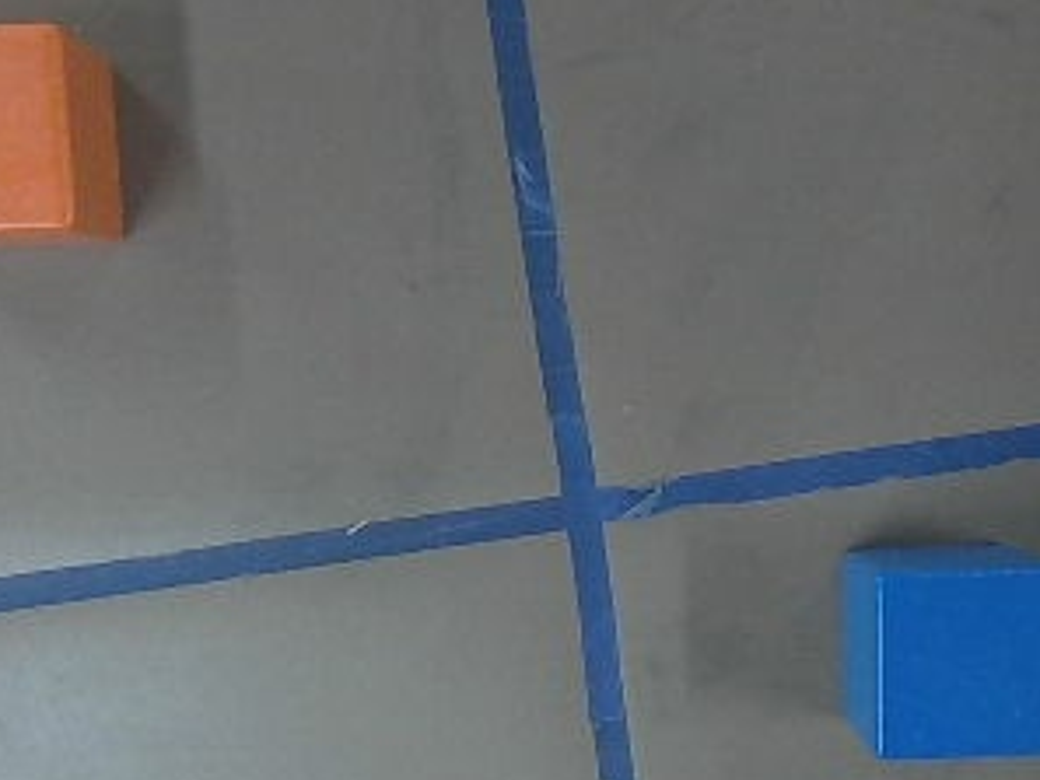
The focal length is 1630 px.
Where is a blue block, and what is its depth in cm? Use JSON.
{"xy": [954, 631], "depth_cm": 41.5}
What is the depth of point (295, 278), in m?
0.449
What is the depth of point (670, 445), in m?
0.456
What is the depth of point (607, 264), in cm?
44.8
